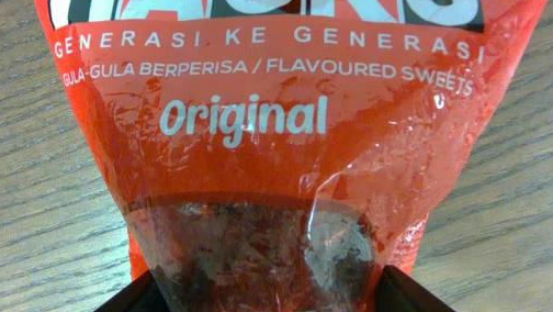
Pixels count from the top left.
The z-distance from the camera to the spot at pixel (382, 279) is 8.6cm.
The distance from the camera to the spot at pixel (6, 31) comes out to 9.4cm.
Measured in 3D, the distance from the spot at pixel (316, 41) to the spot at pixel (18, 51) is 8.3cm.
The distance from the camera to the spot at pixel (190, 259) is 6.8cm.
